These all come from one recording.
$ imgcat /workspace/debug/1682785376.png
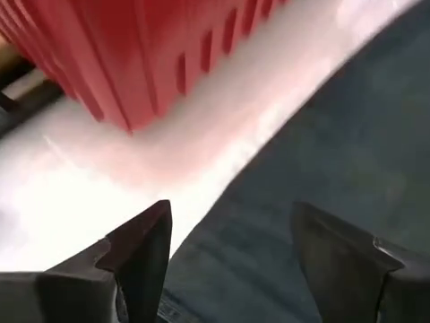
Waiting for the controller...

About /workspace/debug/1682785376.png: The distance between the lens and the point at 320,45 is 12.6 inches.
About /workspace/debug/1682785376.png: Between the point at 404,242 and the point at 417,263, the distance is 8.7 inches.
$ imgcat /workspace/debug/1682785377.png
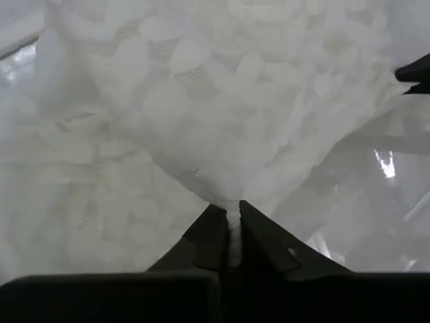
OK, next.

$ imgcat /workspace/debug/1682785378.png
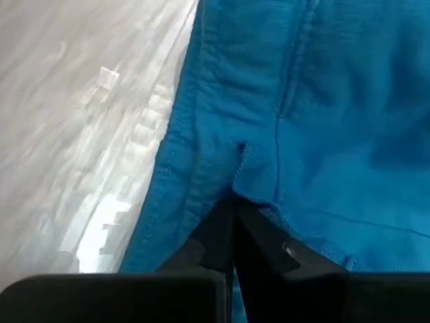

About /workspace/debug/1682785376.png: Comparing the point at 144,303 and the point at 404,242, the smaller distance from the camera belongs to the point at 144,303.
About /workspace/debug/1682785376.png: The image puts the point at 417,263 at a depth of 2.4 inches.
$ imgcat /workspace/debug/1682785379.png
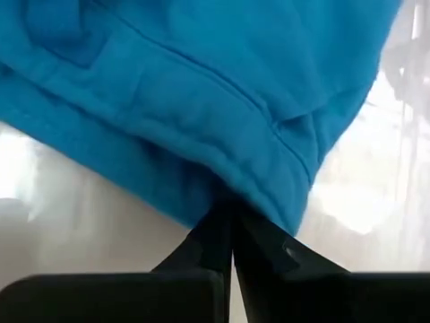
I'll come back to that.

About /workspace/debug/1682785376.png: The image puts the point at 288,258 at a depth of 9.2 inches.
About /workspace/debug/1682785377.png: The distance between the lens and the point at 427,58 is 7.2 inches.
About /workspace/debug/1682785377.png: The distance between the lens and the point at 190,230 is 3.2 inches.
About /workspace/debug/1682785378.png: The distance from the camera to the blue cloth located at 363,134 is 5.0 inches.
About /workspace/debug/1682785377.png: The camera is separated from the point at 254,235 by 3.0 inches.
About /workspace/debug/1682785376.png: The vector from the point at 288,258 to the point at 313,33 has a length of 9.6 inches.
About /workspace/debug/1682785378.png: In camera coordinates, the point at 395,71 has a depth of 5.0 inches.
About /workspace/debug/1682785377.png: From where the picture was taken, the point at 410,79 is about 7.3 inches away.
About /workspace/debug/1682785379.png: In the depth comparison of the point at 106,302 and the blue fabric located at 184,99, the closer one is the point at 106,302.
